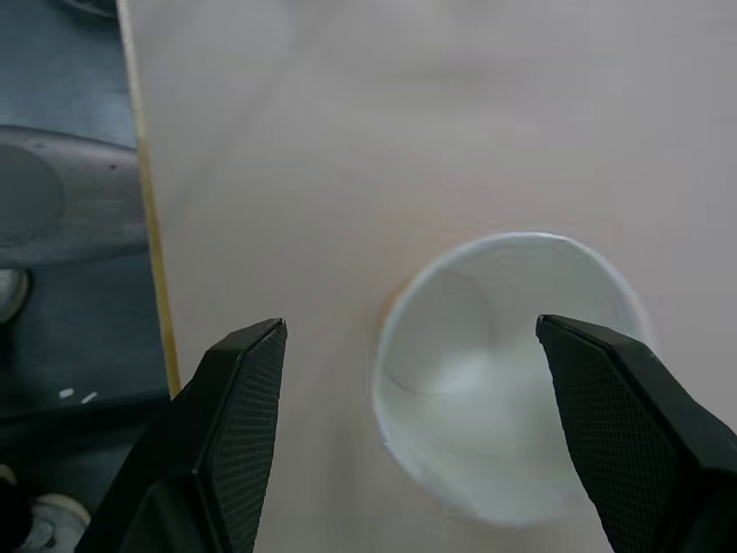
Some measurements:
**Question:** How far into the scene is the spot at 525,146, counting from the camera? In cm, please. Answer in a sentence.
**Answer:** The distance from the camera to the spot at 525,146 is 20.3 centimetres.

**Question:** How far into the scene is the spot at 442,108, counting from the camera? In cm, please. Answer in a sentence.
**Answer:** The distance from the camera to the spot at 442,108 is 19.7 centimetres.

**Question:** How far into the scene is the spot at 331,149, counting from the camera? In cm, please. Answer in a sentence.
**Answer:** The distance from the camera to the spot at 331,149 is 19.2 centimetres.

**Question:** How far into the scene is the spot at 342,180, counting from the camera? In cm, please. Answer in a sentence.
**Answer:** The distance from the camera to the spot at 342,180 is 19.3 centimetres.

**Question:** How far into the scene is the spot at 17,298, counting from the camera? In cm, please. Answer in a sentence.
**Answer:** The distance from the camera to the spot at 17,298 is 75.9 centimetres.

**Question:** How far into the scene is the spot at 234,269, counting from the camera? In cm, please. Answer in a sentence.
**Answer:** The distance from the camera to the spot at 234,269 is 18.9 centimetres.

